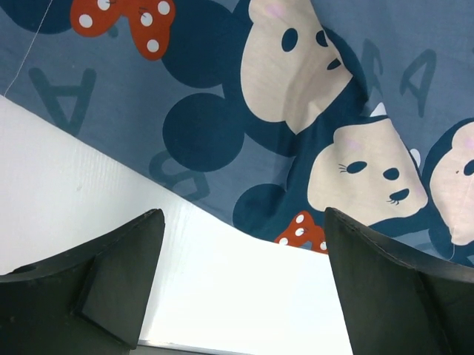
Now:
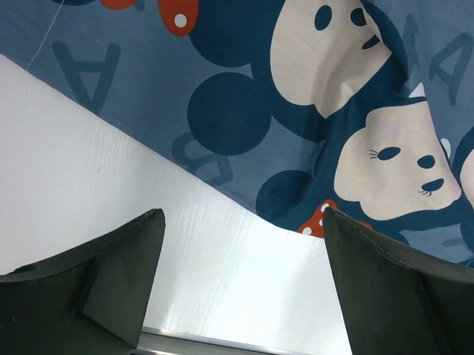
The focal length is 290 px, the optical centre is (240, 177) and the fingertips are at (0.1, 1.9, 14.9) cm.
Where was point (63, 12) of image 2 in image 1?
[38, 40]
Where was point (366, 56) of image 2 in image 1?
[331, 77]
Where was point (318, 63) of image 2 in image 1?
[287, 83]
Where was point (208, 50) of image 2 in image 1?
[180, 73]
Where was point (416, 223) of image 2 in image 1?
[388, 230]
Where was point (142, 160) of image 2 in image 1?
[121, 178]
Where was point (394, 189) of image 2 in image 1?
[364, 199]
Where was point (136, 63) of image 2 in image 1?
[111, 87]
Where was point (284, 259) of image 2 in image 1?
[263, 268]
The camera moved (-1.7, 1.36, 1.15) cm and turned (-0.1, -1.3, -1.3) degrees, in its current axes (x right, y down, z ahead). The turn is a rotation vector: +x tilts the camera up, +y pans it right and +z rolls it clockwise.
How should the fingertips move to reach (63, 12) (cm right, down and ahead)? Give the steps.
Same point in image 1: (38, 40)
Lens distortion: small
Without the rotation = (38, 40) rotated by (0.1, 1.3, 1.3) degrees = (51, 37)
Disparity in y = 37 - 12 = 25 px
Pixels from centre = 37 - 177 = -140 px
Depth = (focal length · move down - pixels from centre · move ahead) / disparity = (290 · 1.36 - (-140) · 1.15) / 25 = (394.4 - (-161)) / 25 = 555.4 / 25 = 22.2 cm
Right of the camera ≈ -13.8 cm
Down from the camera ≈ -12.9 cm
From the fingertips = (right, down, depth) - fingertips = (-13.8, -12.9, 22.2) - (0.1, 1.9, 14.9) = (-13.9, -14.8, 7.3) cm
Is that point where the fingertips would close? no
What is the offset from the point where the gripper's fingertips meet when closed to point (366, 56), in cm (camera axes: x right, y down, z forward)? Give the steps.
Same point in image 1: (331, 77)
Lens distortion: small
Without the rotation = (331, 77) rotated by (0.1, 1.3, 1.3) degrees = (341, 78)
Disparity in x = 341 - 366 = -25 px
Pixels from centre = 341 - 240 = 101 px
Depth = (focal length · move right - pixels from centre · move ahead) / disparity = (290 · (-1.7) - 101 · 1.15) / (-25) = (-493 - 116.15) / (-25) = -609.15 / (-25) = 24.4 cm
Right of the camera ≈ 10.7 cm
Down from the camera ≈ -10.3 cm
From the fingertips = (right, down, depth) - fingertips = (10.7, -10.3, 24.4) - (0.1, 1.9, 14.9) = (10.6, -12.2, 9.5) cm
Is that point where the fingertips would close? no
